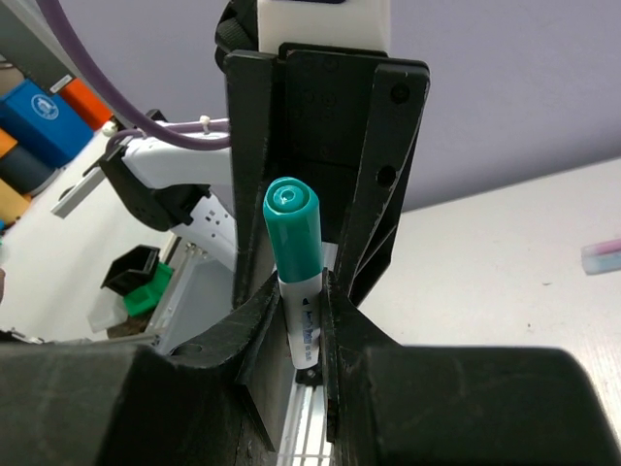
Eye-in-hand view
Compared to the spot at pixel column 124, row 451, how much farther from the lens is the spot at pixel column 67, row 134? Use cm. 246.0 centimetres
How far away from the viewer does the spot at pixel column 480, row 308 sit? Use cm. 57.8 centimetres
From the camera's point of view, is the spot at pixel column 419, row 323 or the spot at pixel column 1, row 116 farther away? the spot at pixel column 1, row 116
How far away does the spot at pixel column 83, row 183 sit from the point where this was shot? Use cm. 87.4 centimetres
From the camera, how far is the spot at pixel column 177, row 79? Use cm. 68.8 centimetres
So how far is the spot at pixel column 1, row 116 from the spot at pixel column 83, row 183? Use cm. 198.3 centimetres
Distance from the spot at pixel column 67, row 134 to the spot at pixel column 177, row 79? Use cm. 231.4 centimetres
